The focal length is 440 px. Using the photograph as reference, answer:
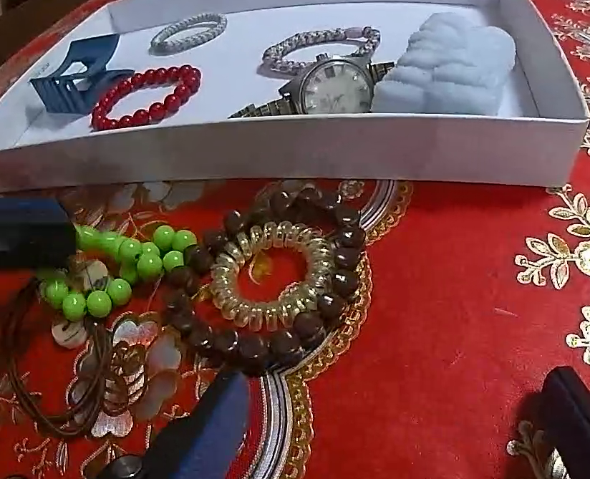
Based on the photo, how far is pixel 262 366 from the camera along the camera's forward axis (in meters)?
0.127

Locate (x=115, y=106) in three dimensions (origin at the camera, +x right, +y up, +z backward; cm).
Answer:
(-11.5, 8.2, -25.3)

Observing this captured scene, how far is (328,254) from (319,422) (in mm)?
54

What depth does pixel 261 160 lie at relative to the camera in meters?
0.171

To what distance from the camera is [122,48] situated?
32.7 cm

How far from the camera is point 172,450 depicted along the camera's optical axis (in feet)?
0.269

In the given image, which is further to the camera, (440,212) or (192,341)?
(440,212)

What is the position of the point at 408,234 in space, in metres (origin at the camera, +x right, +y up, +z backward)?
(0.040, 0.002, -0.152)

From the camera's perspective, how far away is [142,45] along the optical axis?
317mm

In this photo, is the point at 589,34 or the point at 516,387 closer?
the point at 516,387

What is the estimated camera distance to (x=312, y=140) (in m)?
0.158

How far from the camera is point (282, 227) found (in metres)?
0.157

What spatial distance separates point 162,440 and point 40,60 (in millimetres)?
315

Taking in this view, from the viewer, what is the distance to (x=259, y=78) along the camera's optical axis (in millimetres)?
238

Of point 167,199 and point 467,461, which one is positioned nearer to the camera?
point 467,461

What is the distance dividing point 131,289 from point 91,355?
0.029 metres

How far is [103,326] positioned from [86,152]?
8.1 cm
